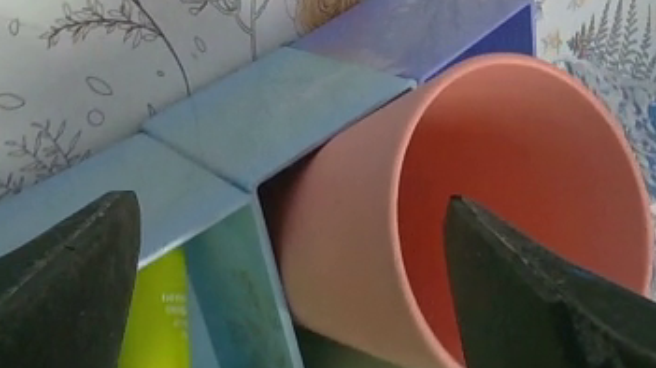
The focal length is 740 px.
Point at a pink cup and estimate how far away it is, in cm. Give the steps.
Location: (501, 133)
Edge pixels: (293, 315), (625, 138)
Apparent size = sqrt((625 - 293)^2 + (315 - 138)^2) = 376 px
True size ≈ 11.4 cm
Depth = focal length * true size / apparent size = 740 * 11.4 / 376 = 22.4 cm
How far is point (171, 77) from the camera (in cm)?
27.4
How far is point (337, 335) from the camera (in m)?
0.23
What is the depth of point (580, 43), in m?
0.47
